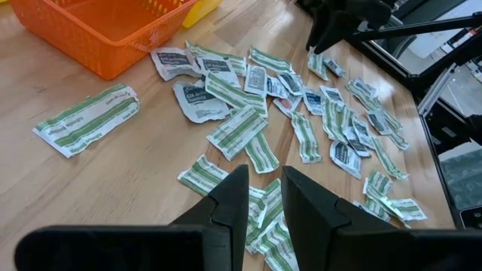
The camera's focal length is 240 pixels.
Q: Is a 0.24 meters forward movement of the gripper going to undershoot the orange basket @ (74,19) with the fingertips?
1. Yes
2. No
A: 2
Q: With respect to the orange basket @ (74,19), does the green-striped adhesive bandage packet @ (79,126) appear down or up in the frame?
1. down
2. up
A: 1
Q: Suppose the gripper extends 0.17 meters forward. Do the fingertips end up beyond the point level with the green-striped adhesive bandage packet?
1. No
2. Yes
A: 2
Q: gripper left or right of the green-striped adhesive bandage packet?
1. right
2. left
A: 1
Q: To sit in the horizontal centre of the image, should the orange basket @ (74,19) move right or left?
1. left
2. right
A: 2
